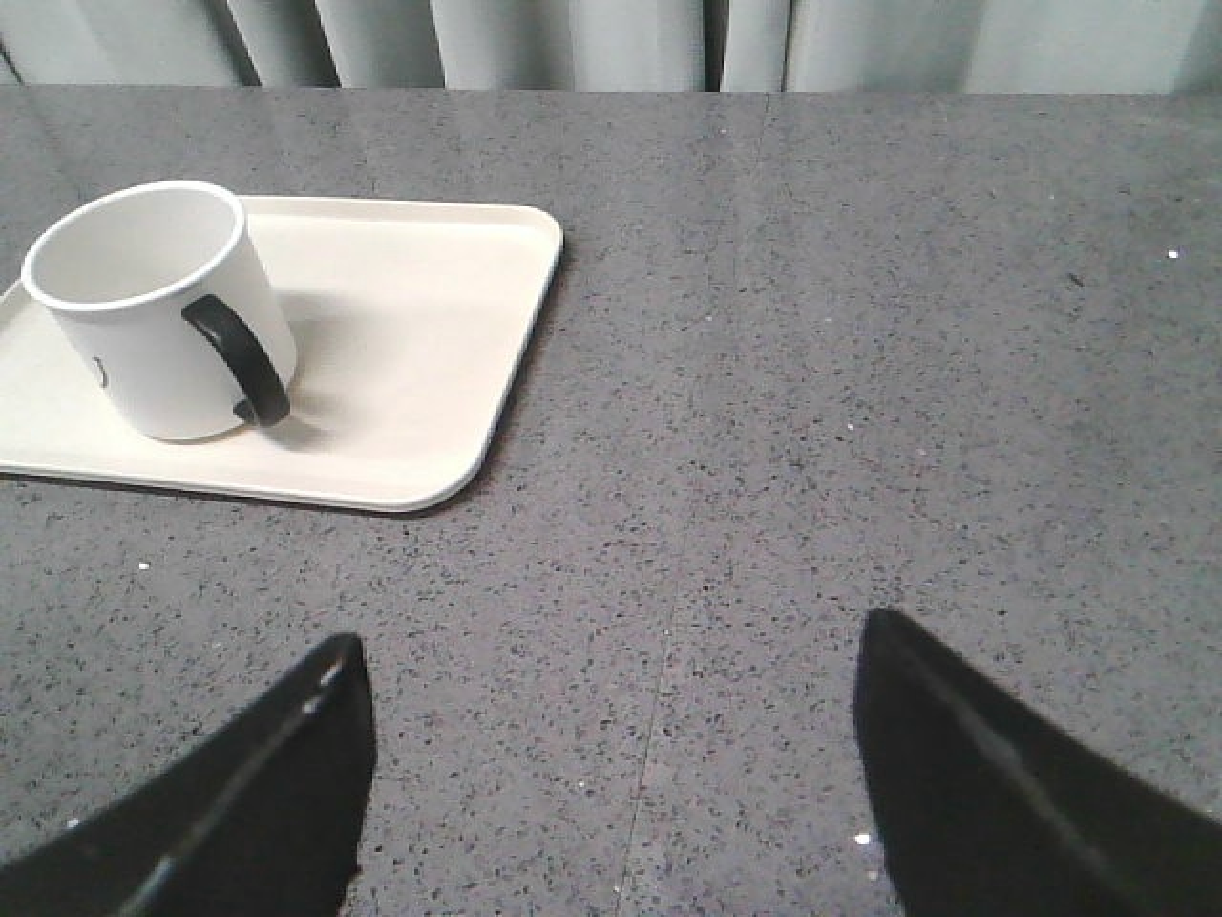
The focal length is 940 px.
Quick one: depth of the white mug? Roughly 44.1 centimetres.
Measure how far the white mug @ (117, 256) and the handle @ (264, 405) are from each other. Roughly 11.5 centimetres.
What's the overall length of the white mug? Roughly 11.8 centimetres.
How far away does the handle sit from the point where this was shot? Roughly 40.1 centimetres.
